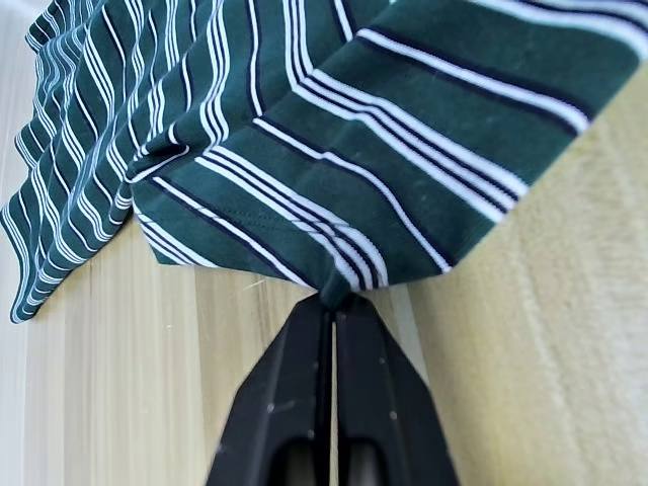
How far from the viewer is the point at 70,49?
256 millimetres

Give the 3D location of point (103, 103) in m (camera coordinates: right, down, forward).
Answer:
(-0.156, -0.111, 0.212)

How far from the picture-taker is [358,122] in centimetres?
9.2

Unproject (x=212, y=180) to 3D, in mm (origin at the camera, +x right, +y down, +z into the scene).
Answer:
(-45, -32, 119)

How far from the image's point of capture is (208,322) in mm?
141

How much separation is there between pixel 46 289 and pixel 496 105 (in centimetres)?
31.5

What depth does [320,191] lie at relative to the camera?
3.80 inches

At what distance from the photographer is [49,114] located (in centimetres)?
26.5

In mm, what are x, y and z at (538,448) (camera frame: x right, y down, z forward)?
(51, 45, 75)

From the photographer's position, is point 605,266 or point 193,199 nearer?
point 605,266

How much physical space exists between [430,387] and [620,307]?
0.159ft

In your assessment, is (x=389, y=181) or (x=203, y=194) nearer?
(x=389, y=181)

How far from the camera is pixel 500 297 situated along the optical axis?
81mm

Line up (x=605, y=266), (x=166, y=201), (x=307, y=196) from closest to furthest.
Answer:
(x=605, y=266)
(x=307, y=196)
(x=166, y=201)

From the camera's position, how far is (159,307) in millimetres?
166

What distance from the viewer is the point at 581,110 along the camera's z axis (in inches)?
2.69

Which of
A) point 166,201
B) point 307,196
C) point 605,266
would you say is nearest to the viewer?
point 605,266

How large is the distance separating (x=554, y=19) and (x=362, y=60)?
0.047 meters

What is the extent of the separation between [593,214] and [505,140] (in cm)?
2.7

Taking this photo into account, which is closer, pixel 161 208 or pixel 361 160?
pixel 361 160

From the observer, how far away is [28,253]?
0.263 meters

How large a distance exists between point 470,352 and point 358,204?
0.171ft
